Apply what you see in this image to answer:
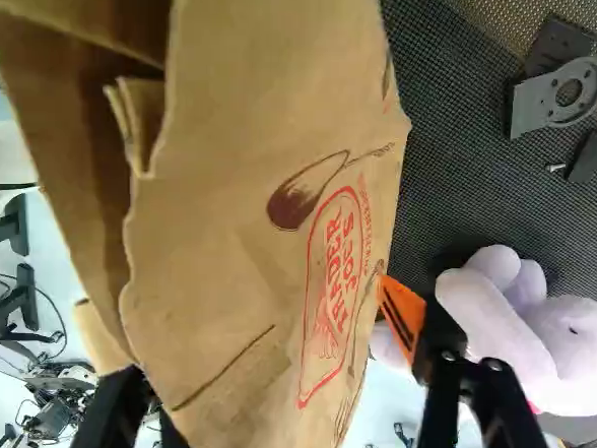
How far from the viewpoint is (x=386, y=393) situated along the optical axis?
150.7 cm

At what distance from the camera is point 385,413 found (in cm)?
159.1

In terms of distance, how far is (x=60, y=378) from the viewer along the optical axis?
165.3cm

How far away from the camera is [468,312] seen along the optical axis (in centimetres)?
29.1

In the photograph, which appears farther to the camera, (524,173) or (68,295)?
(68,295)

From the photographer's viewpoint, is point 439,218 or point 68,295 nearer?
point 439,218

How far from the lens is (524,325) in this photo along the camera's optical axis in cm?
23.9

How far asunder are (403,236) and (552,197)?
0.20 meters

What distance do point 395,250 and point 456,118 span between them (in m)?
0.20

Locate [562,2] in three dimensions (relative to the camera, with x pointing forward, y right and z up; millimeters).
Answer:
(242, 282, 238)

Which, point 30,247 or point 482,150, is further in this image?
point 30,247

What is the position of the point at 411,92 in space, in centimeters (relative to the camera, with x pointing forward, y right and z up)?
(29.7, 13.8, 15.8)

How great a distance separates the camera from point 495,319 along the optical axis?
0.856 feet

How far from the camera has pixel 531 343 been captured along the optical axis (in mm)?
230

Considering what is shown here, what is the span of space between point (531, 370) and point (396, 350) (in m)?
0.19

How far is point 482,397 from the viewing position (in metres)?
0.10

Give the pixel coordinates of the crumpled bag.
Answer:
(247, 237)
